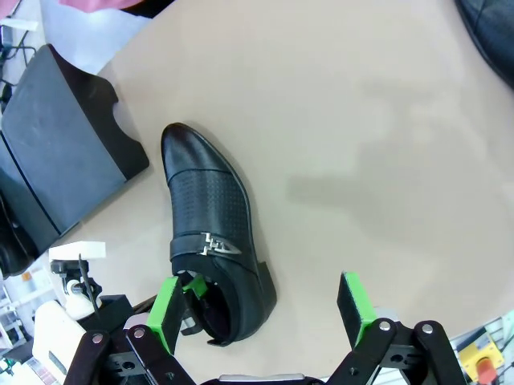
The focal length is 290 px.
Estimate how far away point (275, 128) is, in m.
0.333
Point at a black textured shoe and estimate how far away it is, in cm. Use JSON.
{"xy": [211, 248], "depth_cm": 30.0}
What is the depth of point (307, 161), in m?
0.327
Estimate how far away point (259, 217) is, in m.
0.361
